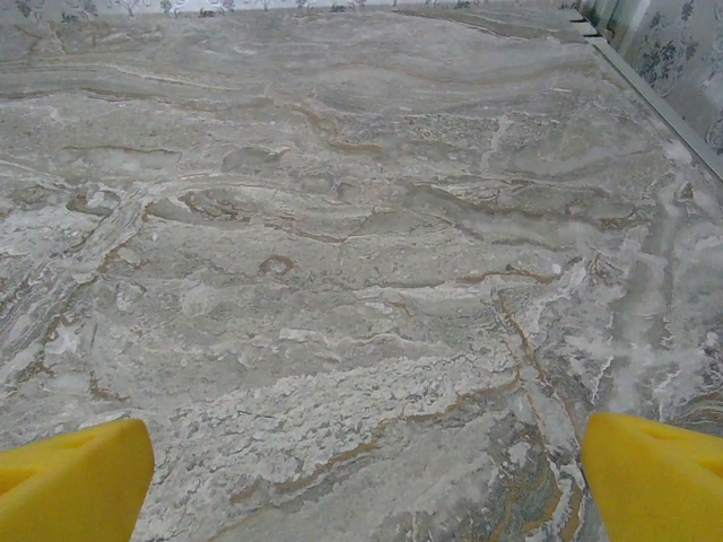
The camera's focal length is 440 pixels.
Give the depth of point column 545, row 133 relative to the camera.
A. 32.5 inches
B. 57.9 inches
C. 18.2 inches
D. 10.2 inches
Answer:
D. 10.2 inches
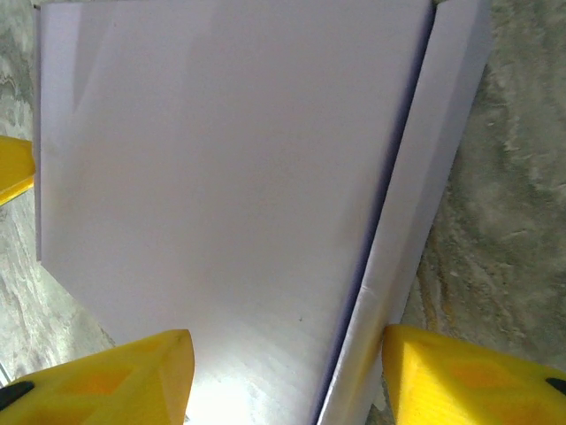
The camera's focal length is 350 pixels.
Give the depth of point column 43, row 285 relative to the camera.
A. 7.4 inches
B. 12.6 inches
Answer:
B. 12.6 inches
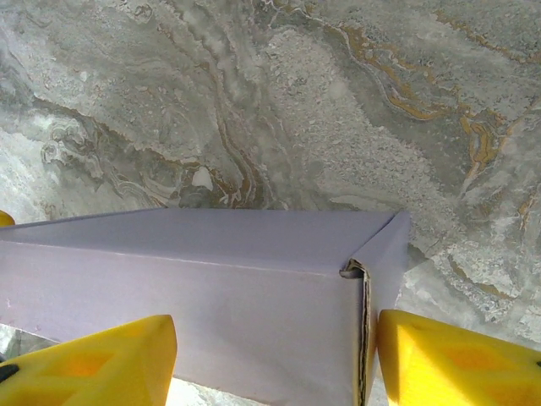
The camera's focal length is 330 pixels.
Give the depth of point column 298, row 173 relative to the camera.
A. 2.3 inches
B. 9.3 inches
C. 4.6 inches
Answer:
B. 9.3 inches
